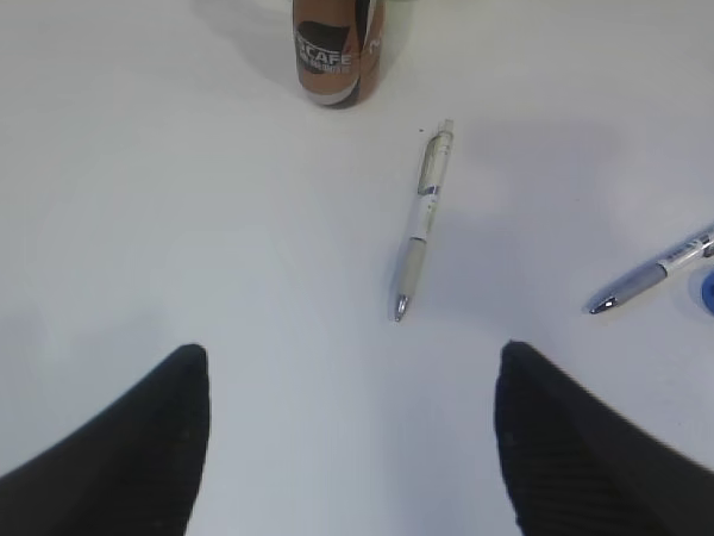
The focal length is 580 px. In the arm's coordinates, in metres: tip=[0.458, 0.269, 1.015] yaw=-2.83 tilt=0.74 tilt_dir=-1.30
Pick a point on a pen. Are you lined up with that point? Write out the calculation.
Pen: at (438, 149)
Going straight down, the gripper lands at: (331, 433)
Gap right in the picture: about 0.070 m
Gap up in the picture: about 0.184 m
Picture right, in the arm's axes = (cos(yaw), sin(yaw)) = (cos(-2.83), sin(-2.83)) = (-0.952, -0.307)
Picture up, in the arm's axes = (-sin(yaw), cos(yaw)) = (0.307, -0.952)
Move = gap right * picture right + gap up * picture up = 0.070 * (-0.952, -0.307) + 0.184 * (0.307, -0.952) = (-0.010, -0.197) m
Goal = tip + move = (0.458, 0.269) + (-0.010, -0.197) = (0.448, 0.072) m
Length of the move = sqrt((-0.010)^2 + (-0.197)^2) = 0.197 m
Lined up (within 0.02 m)? 0.197 >= 0.02, so no
